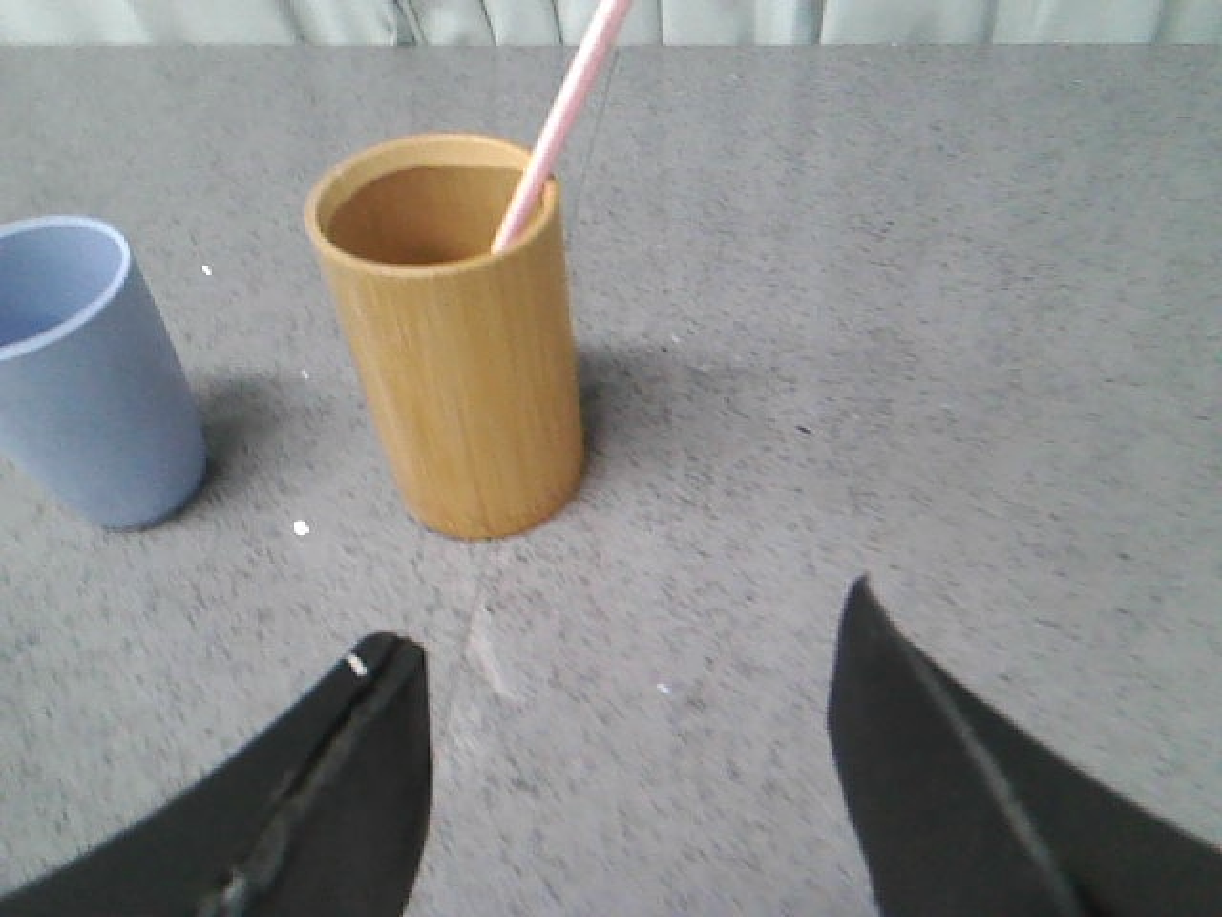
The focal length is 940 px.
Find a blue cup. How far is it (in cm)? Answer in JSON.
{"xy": [100, 415], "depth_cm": 33.5}
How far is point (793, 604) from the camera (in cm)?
34.3
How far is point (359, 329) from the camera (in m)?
0.302
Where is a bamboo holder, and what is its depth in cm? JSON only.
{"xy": [461, 333], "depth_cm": 29.4}
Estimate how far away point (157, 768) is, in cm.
31.7
